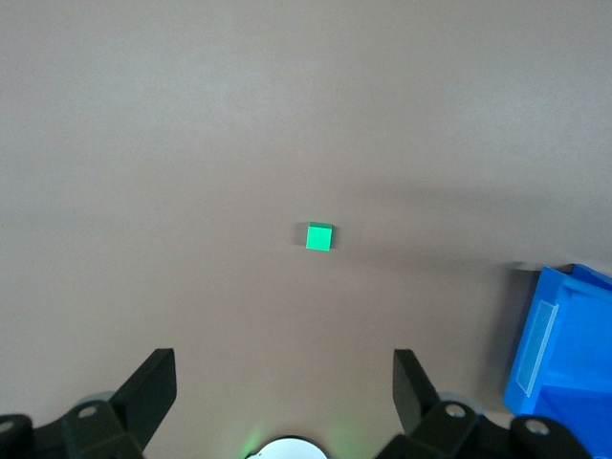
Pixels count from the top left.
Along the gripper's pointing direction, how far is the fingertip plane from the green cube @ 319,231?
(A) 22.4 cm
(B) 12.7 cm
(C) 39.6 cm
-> C
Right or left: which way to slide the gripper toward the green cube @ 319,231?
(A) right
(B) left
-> A
